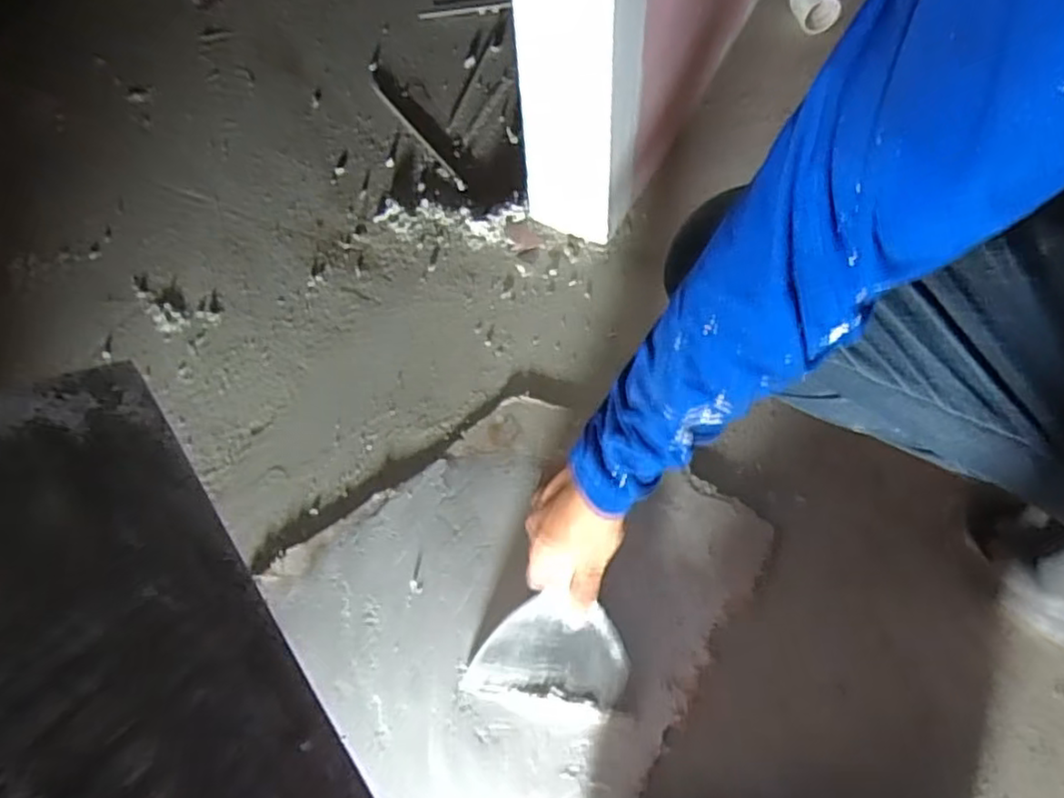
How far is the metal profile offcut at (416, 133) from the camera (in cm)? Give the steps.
Edge pixels: (370, 84), (464, 190)
True size ≈ 19.6 cm
Size in pixels = √((464 − 370)² + (190 − 84)²) = 142 px
Focal length ≈ 680 px
Depth = focal length × true size ÷ size in pixels = 680 × 19.6 ÷ 142 = 93.9 cm
